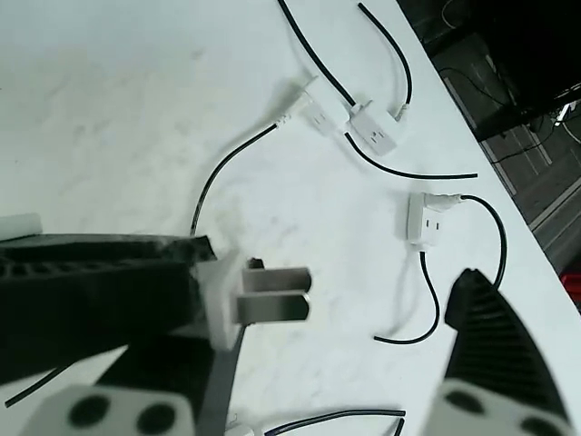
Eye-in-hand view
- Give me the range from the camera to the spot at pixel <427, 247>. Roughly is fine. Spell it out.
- Forty centimetres.
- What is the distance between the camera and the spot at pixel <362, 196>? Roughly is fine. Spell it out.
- Forty centimetres.
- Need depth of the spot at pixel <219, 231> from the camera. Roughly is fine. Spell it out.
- Thirty-four centimetres.
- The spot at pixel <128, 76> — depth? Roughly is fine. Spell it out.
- Thirty-four centimetres.
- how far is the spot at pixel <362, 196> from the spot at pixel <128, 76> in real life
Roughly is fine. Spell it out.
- Twenty-three centimetres.
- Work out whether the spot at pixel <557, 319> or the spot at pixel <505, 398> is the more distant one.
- The spot at pixel <557, 319>.
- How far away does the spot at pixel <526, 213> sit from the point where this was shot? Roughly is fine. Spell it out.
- One hundred fifty-six centimetres.
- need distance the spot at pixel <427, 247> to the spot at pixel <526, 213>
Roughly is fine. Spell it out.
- One hundred thirty-seven centimetres.
